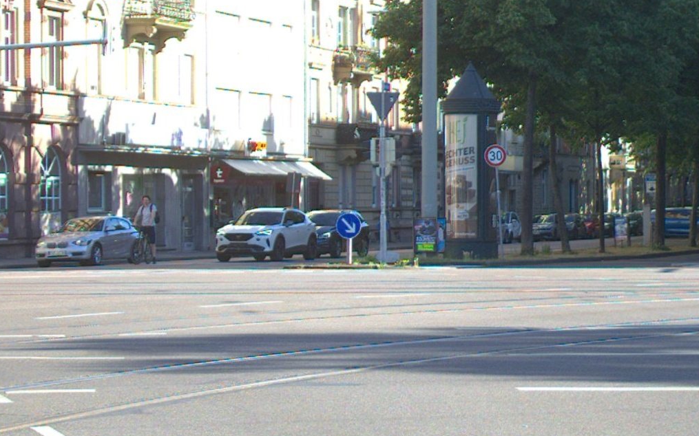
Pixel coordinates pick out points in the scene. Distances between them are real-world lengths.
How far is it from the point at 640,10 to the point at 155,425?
55.5 metres

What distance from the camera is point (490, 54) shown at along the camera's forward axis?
70.9 meters

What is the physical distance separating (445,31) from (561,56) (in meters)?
7.14

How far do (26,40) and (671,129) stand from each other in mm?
21473

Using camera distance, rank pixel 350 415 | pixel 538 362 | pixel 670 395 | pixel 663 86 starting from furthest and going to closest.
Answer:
pixel 663 86
pixel 538 362
pixel 670 395
pixel 350 415

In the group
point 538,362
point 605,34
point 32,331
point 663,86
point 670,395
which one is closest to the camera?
point 670,395

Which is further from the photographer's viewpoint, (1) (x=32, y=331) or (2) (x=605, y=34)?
(2) (x=605, y=34)

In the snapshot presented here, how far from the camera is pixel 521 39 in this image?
222 ft

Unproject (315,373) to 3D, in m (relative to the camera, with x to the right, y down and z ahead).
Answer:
(-0.26, 1.19, 18.24)

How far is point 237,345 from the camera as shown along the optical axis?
69.9 ft

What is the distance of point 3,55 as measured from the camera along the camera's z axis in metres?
71.3

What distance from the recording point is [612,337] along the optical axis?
2240 cm

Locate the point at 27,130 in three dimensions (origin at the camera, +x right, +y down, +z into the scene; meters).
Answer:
(-9.80, -2.66, 72.14)

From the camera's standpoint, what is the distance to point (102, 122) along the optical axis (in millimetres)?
77070

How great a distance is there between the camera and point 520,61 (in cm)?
6952

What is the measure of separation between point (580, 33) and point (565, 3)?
2.25 meters

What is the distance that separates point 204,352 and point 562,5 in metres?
47.3

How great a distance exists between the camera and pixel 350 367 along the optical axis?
18.9 metres

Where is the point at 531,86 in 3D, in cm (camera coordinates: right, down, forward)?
(562, -404, 7297)

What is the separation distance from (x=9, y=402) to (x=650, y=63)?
180 ft

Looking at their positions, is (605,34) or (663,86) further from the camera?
(663,86)

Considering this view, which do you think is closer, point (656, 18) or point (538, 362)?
point (538, 362)

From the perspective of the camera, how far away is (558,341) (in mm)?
21862
